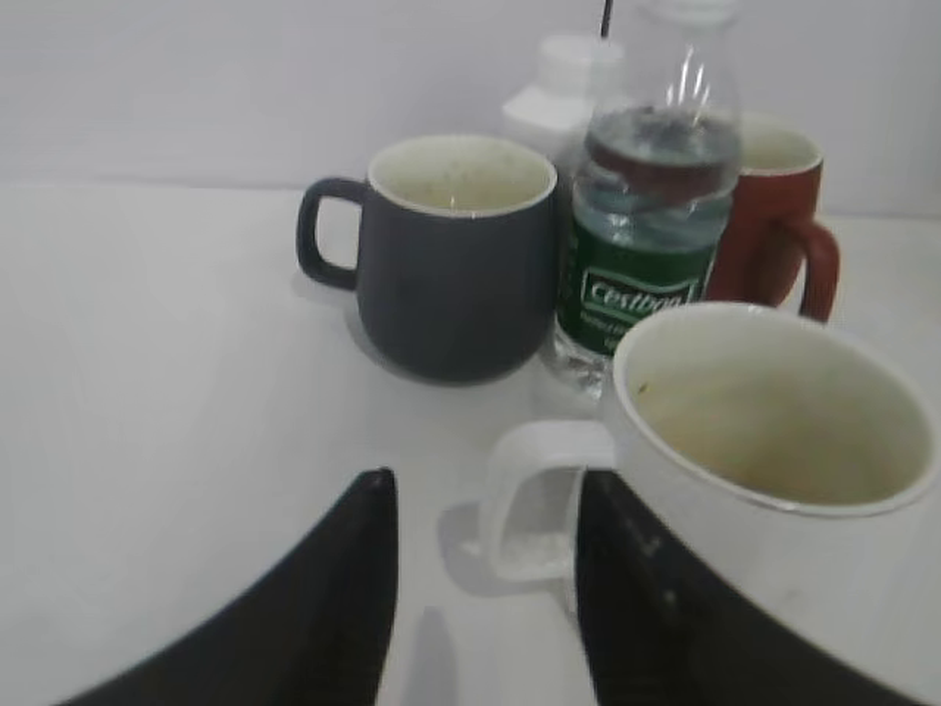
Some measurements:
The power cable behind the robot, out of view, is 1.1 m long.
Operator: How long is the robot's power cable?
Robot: The power cable is 1.1 m long.
Operator: which way to nudge the arm for the white cup at <763, 440>, left or right
Robot: Right
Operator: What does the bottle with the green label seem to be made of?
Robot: It seems to be made of clear plastic.
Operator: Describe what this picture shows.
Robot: A dark gripper reaches over a white surface that holds several mugs, a clear bottle with a green label, and a white bottle-like object behind it.
